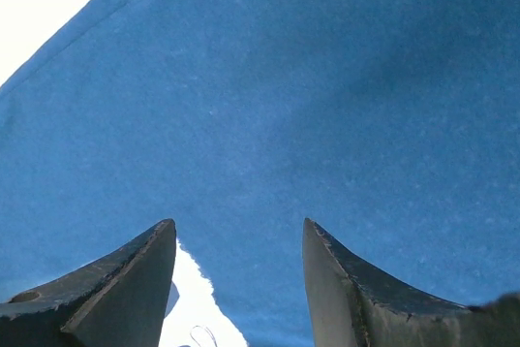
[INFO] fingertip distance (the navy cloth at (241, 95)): 9.0 cm.
